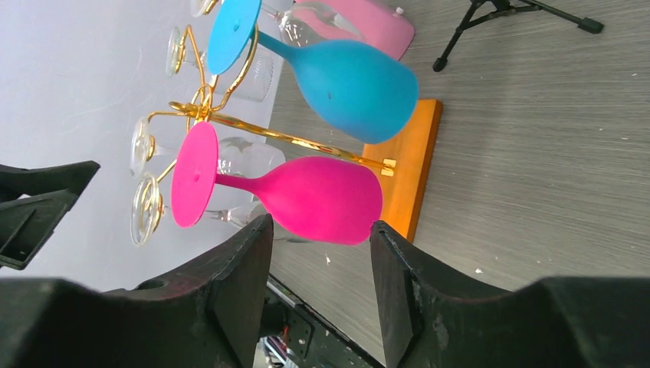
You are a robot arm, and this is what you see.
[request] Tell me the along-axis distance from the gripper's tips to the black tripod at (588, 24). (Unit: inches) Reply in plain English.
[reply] In the pointing direction, the distance still to close between the jaws and the black tripod at (588, 24) is 10.8 inches.
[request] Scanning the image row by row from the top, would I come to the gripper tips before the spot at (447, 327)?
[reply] Yes.
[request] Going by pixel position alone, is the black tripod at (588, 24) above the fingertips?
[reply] Yes.
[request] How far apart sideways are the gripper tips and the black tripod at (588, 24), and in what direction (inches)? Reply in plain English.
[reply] Taken left-right from the claw, the black tripod at (588, 24) is located 11.1 inches right.
